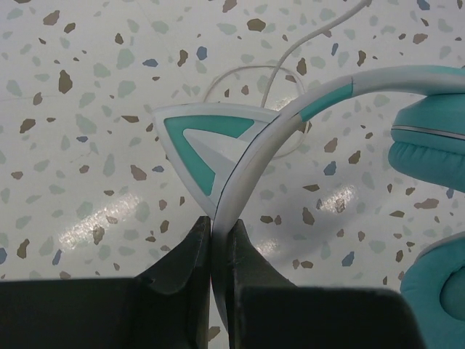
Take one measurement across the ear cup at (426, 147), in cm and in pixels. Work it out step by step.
True size ≈ 3.6 cm
Edge pixels: (426, 97), (426, 181)
Size in pixels = 181 - 97 = 84 px
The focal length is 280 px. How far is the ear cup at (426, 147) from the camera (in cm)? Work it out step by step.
Distance from the camera = focal length * true size / size in pixels = 280 * 3.6 / 84 = 12.0 cm
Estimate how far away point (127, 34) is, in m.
0.306
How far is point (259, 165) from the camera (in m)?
0.117
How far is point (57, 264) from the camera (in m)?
0.285
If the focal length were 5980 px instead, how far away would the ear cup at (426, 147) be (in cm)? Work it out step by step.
Distance from the camera = focal length * true size / size in pixels = 5980 * 3.6 / 84 = 256.3 cm
